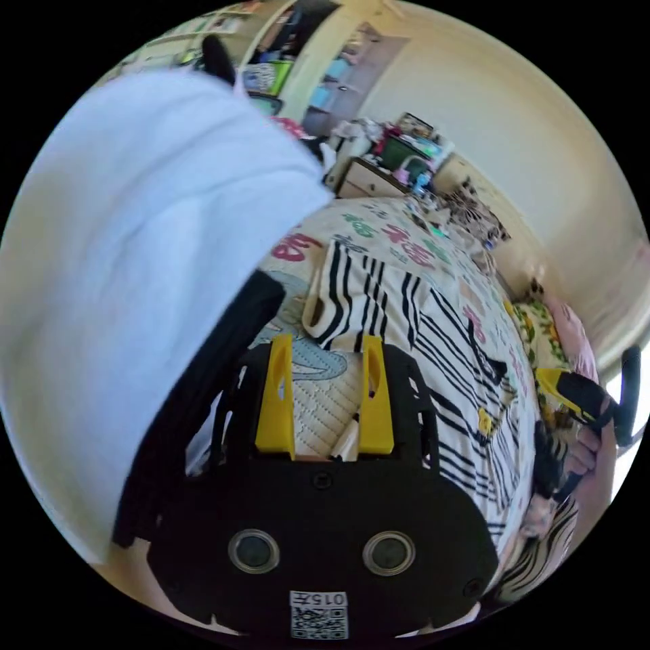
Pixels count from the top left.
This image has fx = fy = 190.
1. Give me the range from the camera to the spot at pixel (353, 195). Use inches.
About 57.7 in
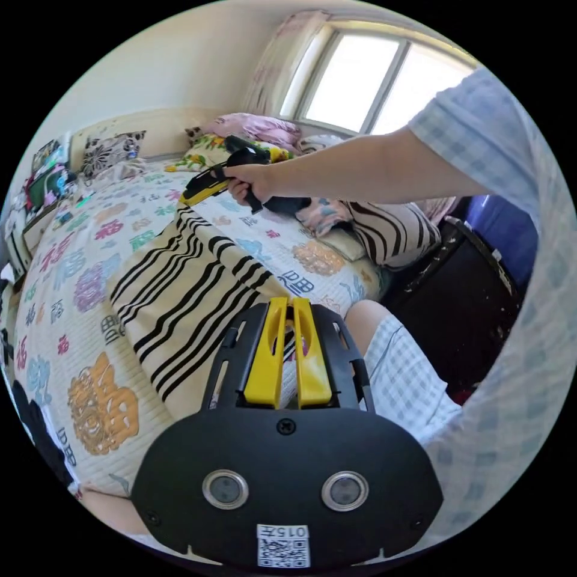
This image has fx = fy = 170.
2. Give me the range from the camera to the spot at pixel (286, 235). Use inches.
About 25.5 in
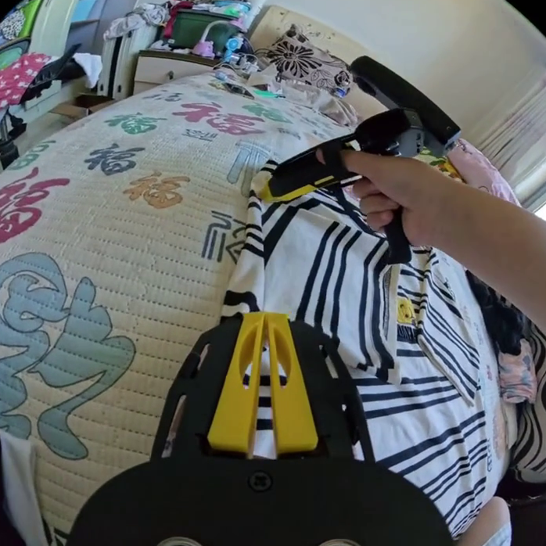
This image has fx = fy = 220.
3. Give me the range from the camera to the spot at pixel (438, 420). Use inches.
About 9.0 in
